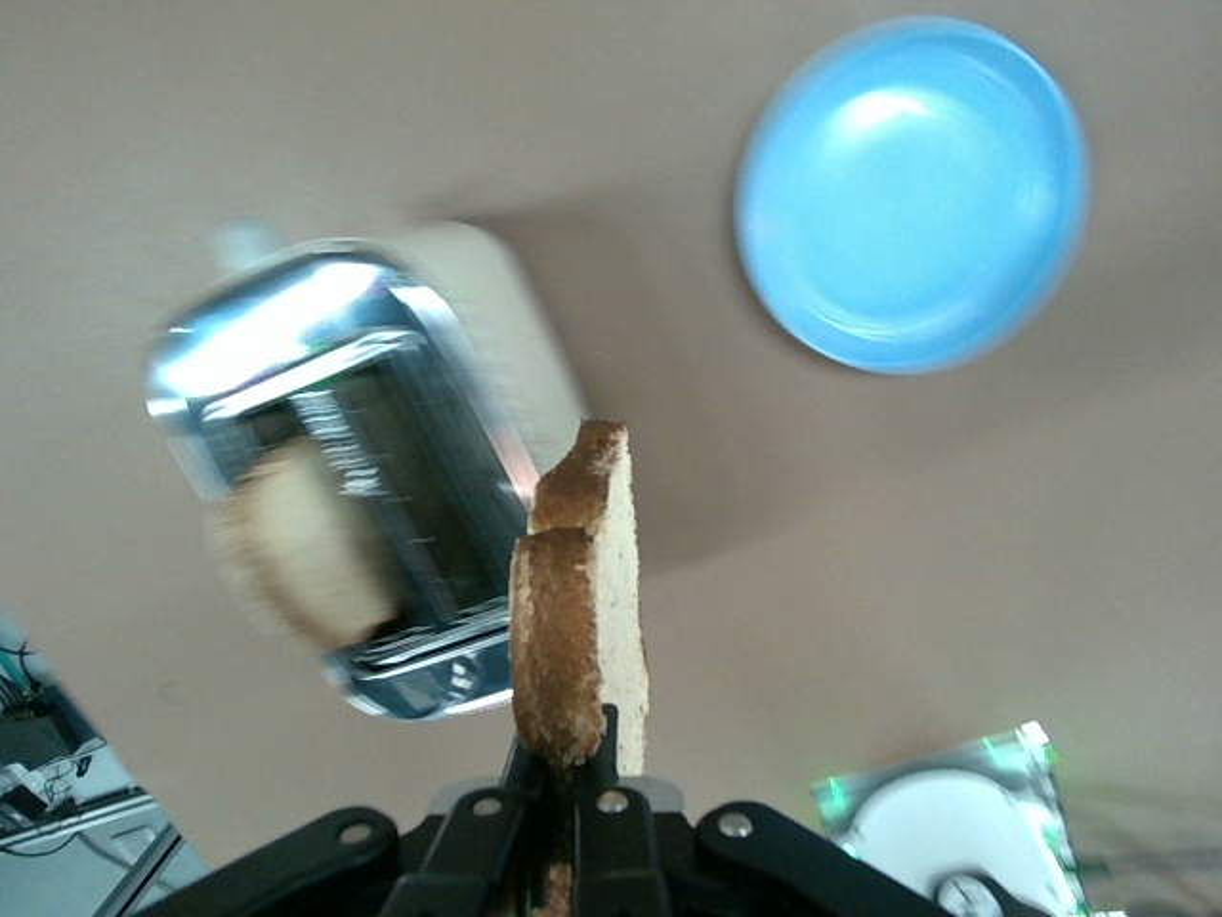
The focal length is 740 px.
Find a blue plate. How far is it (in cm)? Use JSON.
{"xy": [909, 209], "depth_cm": 45.7}
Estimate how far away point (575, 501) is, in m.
0.167
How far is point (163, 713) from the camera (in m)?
0.651
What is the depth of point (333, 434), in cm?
34.8
